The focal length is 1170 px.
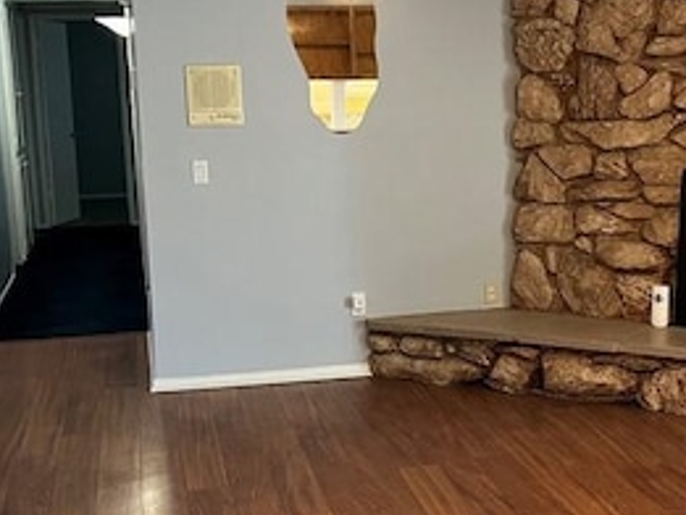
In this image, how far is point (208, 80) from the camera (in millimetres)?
5523

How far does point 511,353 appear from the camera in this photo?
5391 mm

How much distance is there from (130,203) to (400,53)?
7.31m

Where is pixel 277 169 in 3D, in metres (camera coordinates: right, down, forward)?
(-0.30, -0.41, 5.63)

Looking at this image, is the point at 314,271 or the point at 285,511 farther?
the point at 314,271

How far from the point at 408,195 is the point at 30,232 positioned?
5904 millimetres

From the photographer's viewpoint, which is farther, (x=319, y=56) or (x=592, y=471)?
(x=319, y=56)

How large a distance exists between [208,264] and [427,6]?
5.28 ft

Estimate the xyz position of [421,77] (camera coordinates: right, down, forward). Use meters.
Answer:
(0.39, -0.87, 5.68)

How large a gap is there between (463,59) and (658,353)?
176 centimetres

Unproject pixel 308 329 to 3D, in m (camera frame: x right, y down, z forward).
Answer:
(-0.16, 0.35, 5.75)

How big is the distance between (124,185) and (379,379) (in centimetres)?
826

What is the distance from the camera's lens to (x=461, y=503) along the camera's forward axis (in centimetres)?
403

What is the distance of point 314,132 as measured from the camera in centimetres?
564

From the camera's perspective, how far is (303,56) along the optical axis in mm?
5586

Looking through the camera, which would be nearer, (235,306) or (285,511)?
(285,511)

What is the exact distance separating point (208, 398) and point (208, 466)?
100 centimetres

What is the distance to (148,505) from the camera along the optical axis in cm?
418

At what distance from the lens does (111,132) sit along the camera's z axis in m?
13.5

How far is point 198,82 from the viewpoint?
5516mm

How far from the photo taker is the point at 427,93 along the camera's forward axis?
570 cm
